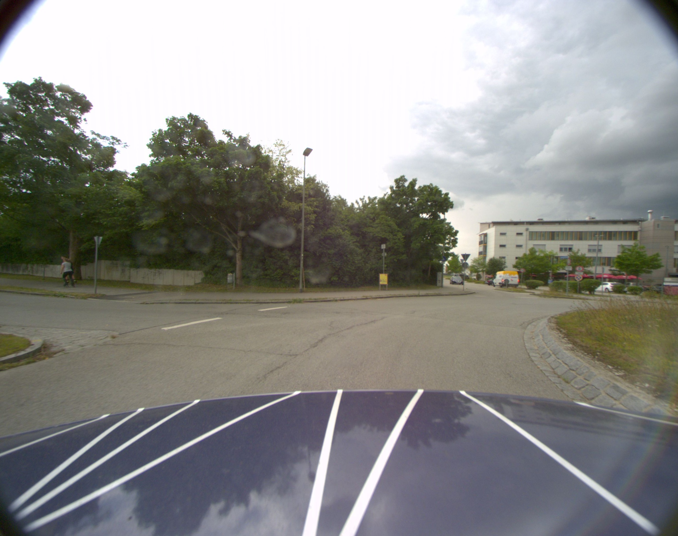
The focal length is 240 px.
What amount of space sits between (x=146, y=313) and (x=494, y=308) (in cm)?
1406

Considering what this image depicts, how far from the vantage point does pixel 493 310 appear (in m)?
10.4

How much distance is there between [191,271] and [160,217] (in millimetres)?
3903

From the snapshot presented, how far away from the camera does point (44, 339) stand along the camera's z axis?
17.1ft

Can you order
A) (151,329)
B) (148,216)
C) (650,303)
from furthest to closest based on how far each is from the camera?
1. (148,216)
2. (650,303)
3. (151,329)

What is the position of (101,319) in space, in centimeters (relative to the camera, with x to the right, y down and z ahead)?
(-725, 149, 724)

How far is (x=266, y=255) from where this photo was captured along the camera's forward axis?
16.4 metres

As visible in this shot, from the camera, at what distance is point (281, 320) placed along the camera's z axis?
7.58 m

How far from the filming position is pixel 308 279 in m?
16.6

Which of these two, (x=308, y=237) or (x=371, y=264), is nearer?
(x=308, y=237)

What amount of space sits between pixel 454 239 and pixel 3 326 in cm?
2959

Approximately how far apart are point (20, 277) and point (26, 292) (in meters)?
15.2

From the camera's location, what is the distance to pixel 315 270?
17.3 m

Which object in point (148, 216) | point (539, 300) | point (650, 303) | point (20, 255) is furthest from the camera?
point (20, 255)

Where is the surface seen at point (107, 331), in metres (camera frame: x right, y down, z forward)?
(-5.81, 1.53, 5.95)

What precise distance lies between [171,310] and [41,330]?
10.9 feet

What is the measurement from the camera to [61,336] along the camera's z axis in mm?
5548

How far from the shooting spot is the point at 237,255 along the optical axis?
1647 cm

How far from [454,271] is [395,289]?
61.8 meters

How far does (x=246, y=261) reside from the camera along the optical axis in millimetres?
15823

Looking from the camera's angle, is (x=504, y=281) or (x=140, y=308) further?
(x=504, y=281)

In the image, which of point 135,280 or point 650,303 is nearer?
point 650,303

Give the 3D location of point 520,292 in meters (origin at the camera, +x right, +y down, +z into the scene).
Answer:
(18.36, 2.26, 24.25)
